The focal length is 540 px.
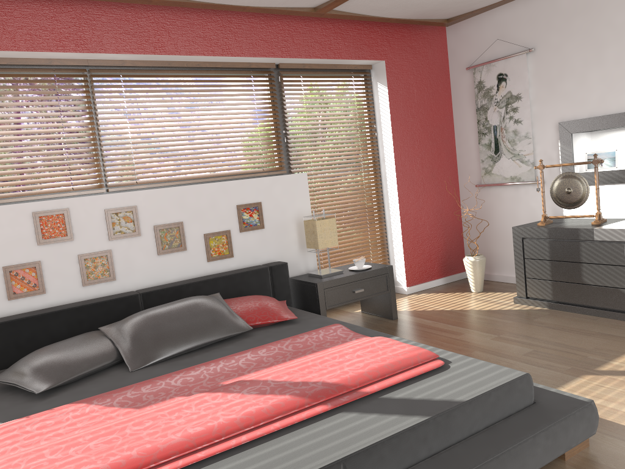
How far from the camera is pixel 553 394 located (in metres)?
2.18

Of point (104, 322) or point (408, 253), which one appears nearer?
point (104, 322)

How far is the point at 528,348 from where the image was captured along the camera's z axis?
3248 millimetres

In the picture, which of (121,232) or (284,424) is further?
(121,232)

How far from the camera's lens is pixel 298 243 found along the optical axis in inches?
166

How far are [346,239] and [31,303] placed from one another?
2552mm

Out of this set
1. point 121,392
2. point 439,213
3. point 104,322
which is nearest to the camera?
point 121,392

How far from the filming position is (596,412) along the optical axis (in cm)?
209

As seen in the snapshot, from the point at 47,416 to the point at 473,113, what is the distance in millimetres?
4268

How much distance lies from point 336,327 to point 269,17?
253 centimetres

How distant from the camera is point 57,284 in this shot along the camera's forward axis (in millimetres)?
3296

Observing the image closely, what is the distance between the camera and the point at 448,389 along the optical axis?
205 centimetres

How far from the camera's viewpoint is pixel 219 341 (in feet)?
9.98

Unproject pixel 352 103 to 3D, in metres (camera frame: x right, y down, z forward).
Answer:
(0.36, -1.18, 4.87)

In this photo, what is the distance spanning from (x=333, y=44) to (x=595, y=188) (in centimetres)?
230

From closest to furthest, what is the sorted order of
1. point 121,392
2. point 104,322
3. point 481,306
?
1. point 121,392
2. point 104,322
3. point 481,306

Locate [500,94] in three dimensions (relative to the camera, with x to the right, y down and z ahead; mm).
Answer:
(1645, -1218, 4728)

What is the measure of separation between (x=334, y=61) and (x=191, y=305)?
2554 mm

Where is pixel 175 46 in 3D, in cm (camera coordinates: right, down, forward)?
(-95, -130, 375)

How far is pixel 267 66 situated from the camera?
170 inches

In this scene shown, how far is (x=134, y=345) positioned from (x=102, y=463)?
1.15 metres

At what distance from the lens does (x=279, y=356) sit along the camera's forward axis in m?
2.56
